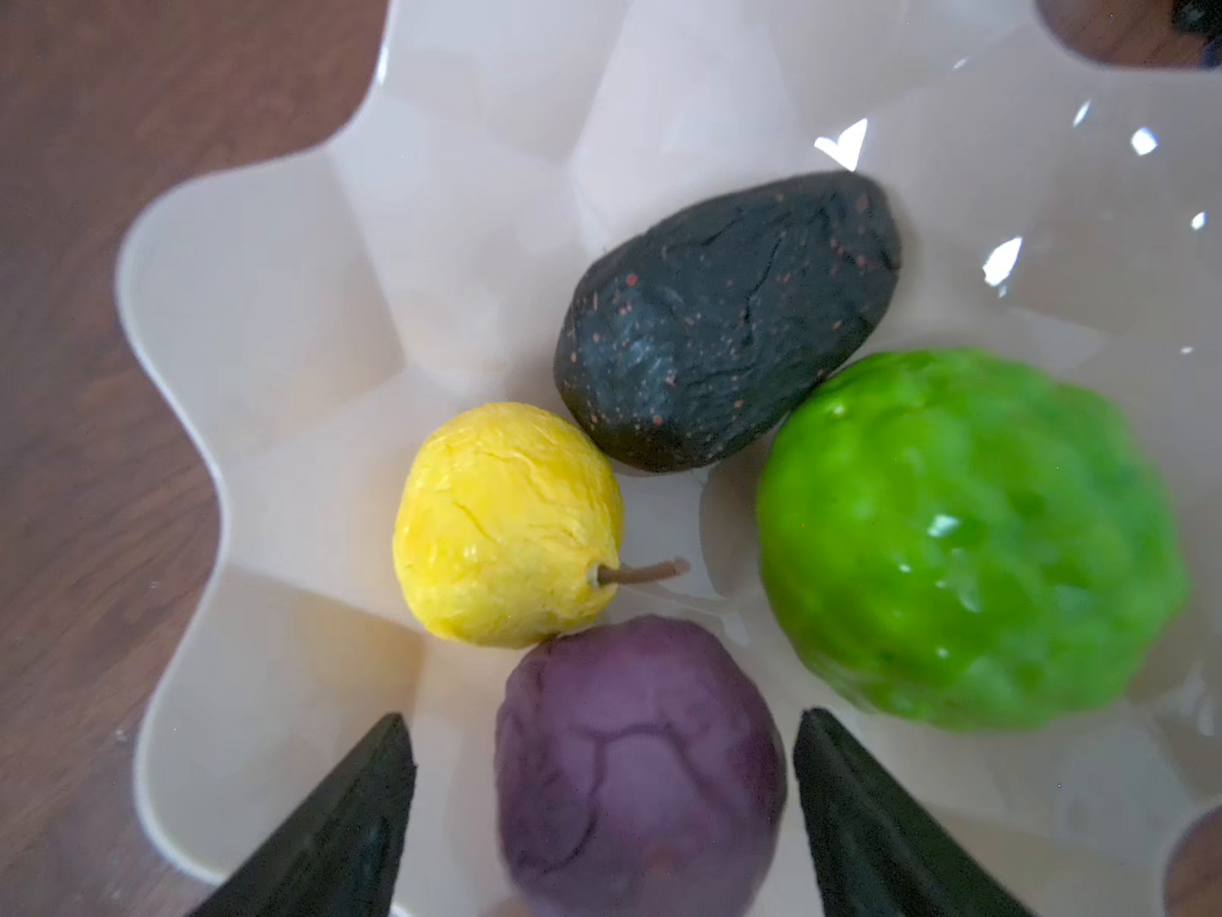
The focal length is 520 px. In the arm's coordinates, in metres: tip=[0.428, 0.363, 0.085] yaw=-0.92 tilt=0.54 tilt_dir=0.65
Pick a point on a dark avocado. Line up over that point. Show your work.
Dark avocado: at (726, 318)
Going straight down, the gripper lands at: (600, 741)
Offset right in the image ≈ 0.026 m
Offset up in the image ≈ 0.075 m
Image right, in the arm's axes = (cos(yaw), sin(yaw)) = (cos(-0.92), sin(-0.92)) = (0.606, -0.796)
Image up, in the arm's axes = (-sin(yaw), cos(yaw)) = (0.796, 0.606)
Move = offset right × image right + offset up × image up = 0.026 × (0.606, -0.796) + 0.075 × (0.796, 0.606) = (0.075, 0.025) m
Goal = tip + move = (0.428, 0.363) + (0.075, 0.025) = (0.503, 0.388) m
Distance to move = √(0.075² + 0.025²) = 0.079 m
Lined up before the move (within 0.02 m)? 0.079 ≥ 0.02, so no
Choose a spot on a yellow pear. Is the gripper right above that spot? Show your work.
Yellow pear: at (505, 524)
Going straight down, the gripper lands at: (600, 741)
Offset right in the image ≈ -0.019 m
Offset up in the image ≈ 0.037 m
Image right, in the arm's axes = (cos(yaw), sin(yaw)) = (cos(-0.92), sin(-0.92)) = (0.606, -0.796)
Image up, in the arm's axes = (-sin(yaw), cos(yaw)) = (0.796, 0.606)
Move = offset right × image right + offset up × image up = -0.019 × (0.606, -0.796) + 0.037 × (0.796, 0.606) = (0.018, 0.038) m
Goal = tip + move = (0.428, 0.363) + (0.018, 0.038) = (0.446, 0.401) m
Distance to move = √(0.018² + 0.038²) = 0.042 m
Lined up (within 0.02 m)? 0.042 ≥ 0.02, so no
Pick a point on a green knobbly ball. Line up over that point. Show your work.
Green knobbly ball: at (964, 539)
Going straight down, the gripper lands at: (600, 741)
Offset right in the image ≈ 0.058 m
Offset up in the image ≈ 0.035 m
Image right, in the arm's axes = (cos(yaw), sin(yaw)) = (cos(-0.92), sin(-0.92)) = (0.606, -0.796)
Image up, in the arm's axes = (-sin(yaw), cos(yaw)) = (0.796, 0.606)
Move = offset right × image right + offset up × image up = 0.058 × (0.606, -0.796) + 0.035 × (0.796, 0.606) = (0.063, -0.025) m
Goal = tip + move = (0.428, 0.363) + (0.063, -0.025) = (0.491, 0.338) m
Distance to move = √(0.063² + (-0.025)²) = 0.068 m
Lined up before the move (within 0.02 m)? 0.068 ≥ 0.02, so no
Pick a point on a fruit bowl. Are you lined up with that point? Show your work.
Fruit bowl: at (281, 333)
Going straight down, the gripper lands at: (600, 741)
Offset right in the image ≈ -0.072 m
Offset up in the image ≈ 0.076 m
Image right, in the arm's axes = (cos(yaw), sin(yaw)) = (cos(-0.92), sin(-0.92)) = (0.606, -0.796)
Image up, in the arm's axes = (-sin(yaw), cos(yaw)) = (0.796, 0.606)
Move = offset right × image right + offset up × image up = -0.072 × (0.606, -0.796) + 0.076 × (0.796, 0.606) = (0.017, 0.103) m
Goal = tip + move = (0.428, 0.363) + (0.017, 0.103) = (0.445, 0.466) m
Distance to move = √(0.017² + 0.103²) = 0.104 m
Lined up (within 0.02 m)? 0.104 ≥ 0.02, so no
